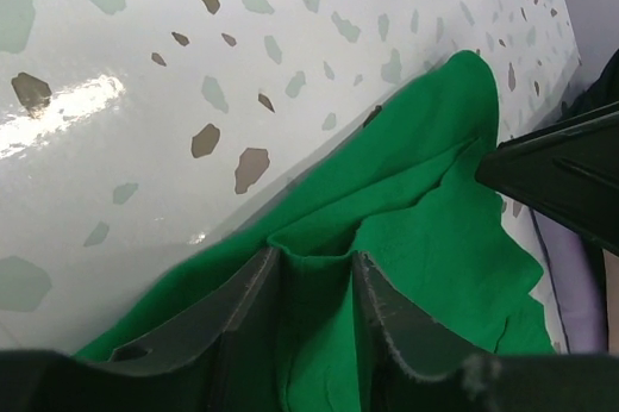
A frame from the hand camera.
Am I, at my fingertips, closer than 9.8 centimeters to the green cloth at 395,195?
yes
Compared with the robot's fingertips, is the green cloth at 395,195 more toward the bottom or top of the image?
top
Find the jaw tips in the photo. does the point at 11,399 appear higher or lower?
lower
